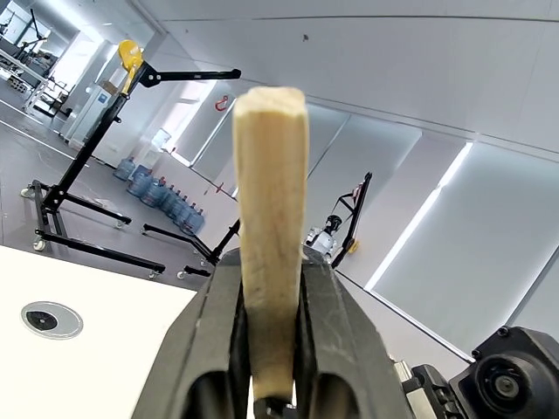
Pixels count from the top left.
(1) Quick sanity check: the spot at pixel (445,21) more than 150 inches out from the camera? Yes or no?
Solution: no
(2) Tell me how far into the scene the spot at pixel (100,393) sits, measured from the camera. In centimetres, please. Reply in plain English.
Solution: The spot at pixel (100,393) is at a depth of 29.0 centimetres.
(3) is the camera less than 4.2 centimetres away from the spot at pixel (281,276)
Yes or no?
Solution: no
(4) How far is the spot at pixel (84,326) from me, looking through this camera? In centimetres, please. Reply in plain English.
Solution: In this image, the depth of the spot at pixel (84,326) is roughly 35.1 centimetres.
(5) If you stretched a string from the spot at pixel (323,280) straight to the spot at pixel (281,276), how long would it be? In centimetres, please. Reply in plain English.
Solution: A straight line from the spot at pixel (323,280) to the spot at pixel (281,276) would be 1.4 centimetres long.
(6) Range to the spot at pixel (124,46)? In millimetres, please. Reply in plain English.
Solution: The spot at pixel (124,46) has a depth from the camera of 1309 millimetres.
